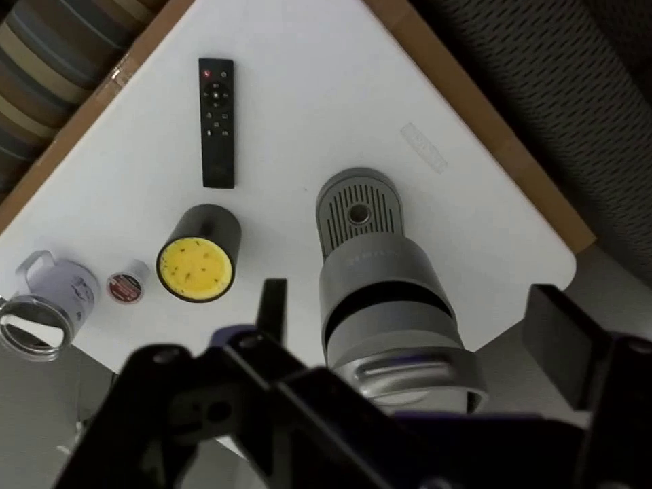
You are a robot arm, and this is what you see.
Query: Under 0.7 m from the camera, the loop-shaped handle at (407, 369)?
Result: yes
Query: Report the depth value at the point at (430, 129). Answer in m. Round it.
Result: 0.61 m
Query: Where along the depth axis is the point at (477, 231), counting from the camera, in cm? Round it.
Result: 68 cm
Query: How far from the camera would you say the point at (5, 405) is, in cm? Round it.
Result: 109 cm
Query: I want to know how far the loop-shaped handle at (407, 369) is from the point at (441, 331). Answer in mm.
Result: 46 mm
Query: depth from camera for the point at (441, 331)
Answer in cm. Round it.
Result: 33 cm
